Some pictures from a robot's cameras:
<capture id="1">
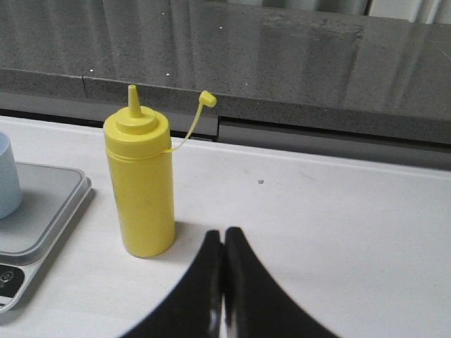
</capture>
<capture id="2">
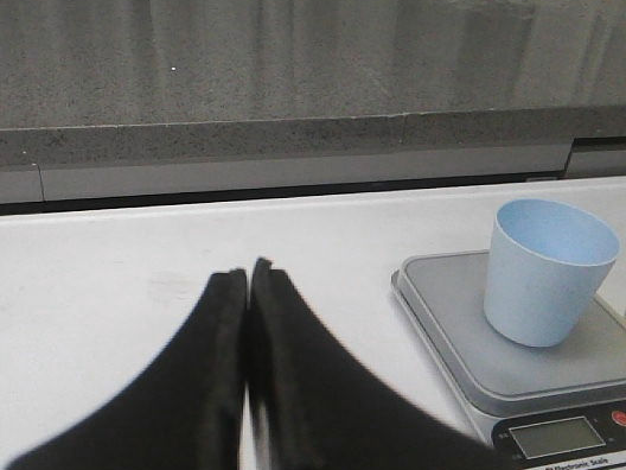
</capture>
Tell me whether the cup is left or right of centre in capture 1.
left
